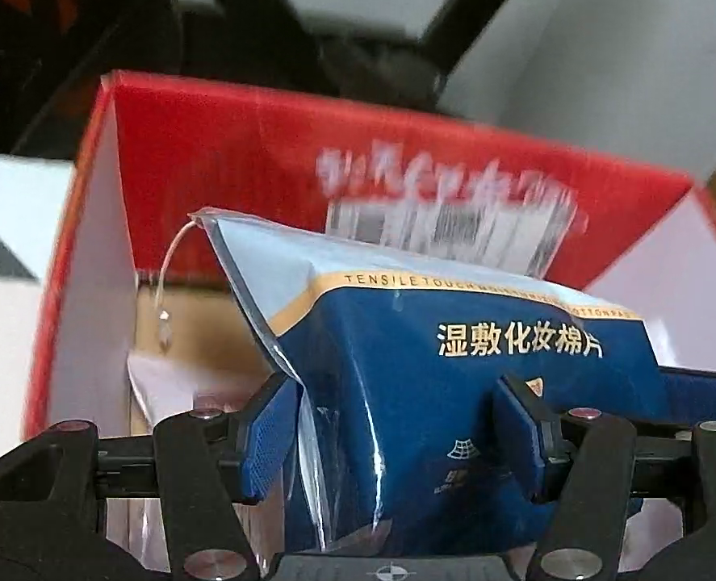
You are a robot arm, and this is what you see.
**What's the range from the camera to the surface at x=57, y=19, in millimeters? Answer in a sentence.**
The range from the camera to the surface at x=57, y=19 is 641mm.

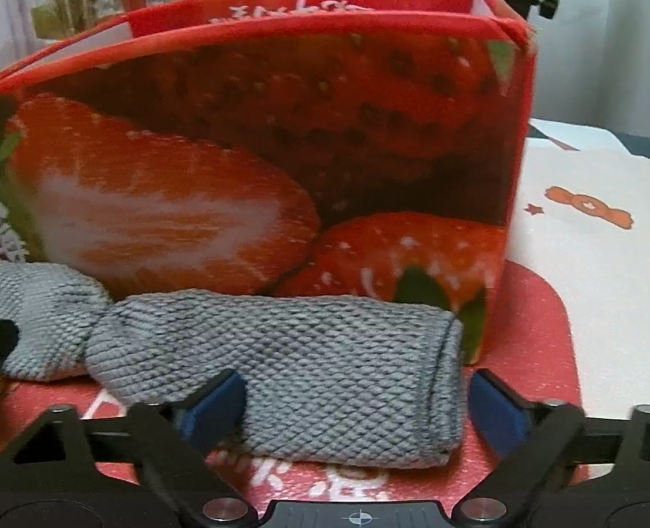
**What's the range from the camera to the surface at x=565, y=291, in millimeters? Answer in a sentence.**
The range from the camera to the surface at x=565, y=291 is 193mm.

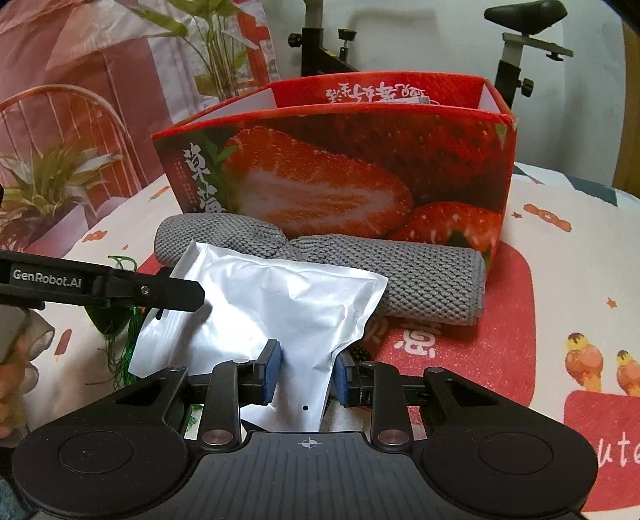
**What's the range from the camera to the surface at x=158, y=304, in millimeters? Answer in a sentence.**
The range from the camera to the surface at x=158, y=304 is 147mm.

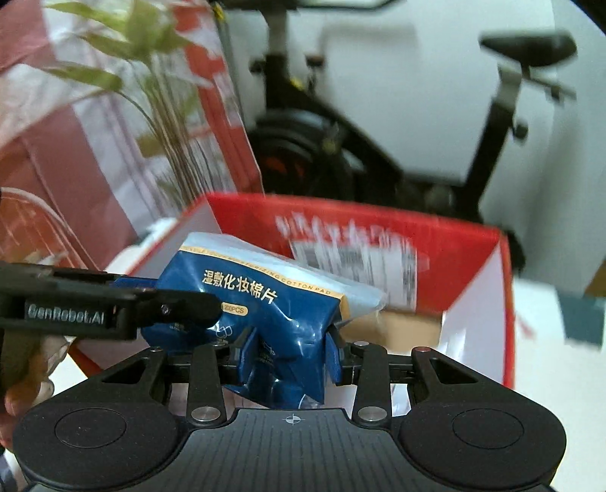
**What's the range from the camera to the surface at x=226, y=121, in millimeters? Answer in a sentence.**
The range from the camera to the surface at x=226, y=121 is 644mm.

